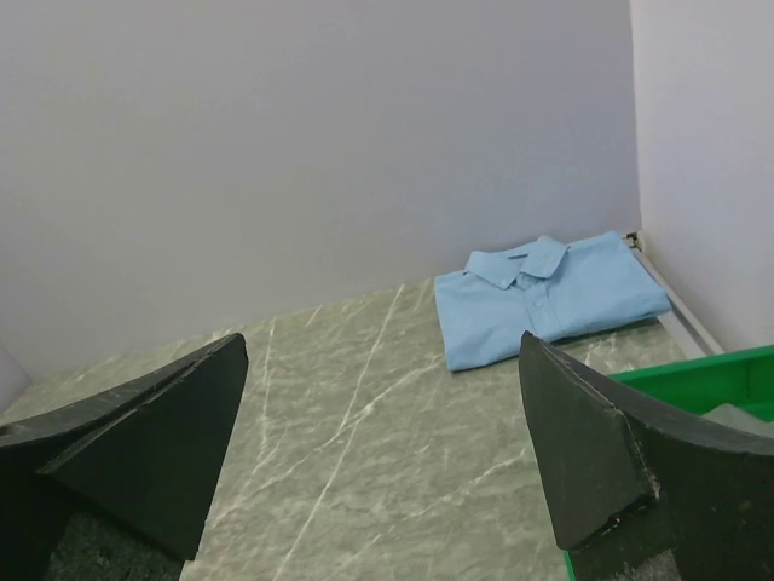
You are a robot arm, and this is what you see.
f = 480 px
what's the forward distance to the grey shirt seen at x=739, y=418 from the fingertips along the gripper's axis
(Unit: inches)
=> 4.0 inches
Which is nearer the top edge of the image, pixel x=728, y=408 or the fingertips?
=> the fingertips
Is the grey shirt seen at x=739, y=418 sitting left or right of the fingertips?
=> right
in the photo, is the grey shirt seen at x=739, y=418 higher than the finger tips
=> no
